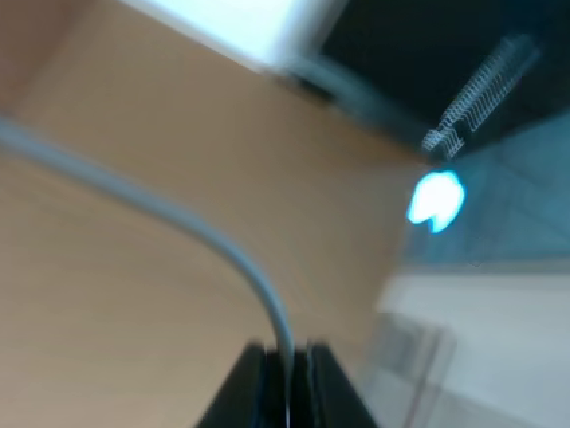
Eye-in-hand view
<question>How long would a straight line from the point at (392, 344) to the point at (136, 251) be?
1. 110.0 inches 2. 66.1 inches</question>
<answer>1</answer>
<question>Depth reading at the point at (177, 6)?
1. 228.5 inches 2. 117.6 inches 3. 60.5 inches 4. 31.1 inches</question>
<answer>4</answer>
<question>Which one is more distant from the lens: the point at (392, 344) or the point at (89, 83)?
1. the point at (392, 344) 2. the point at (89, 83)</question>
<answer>1</answer>
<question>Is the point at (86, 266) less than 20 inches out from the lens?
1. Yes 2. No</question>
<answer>2</answer>
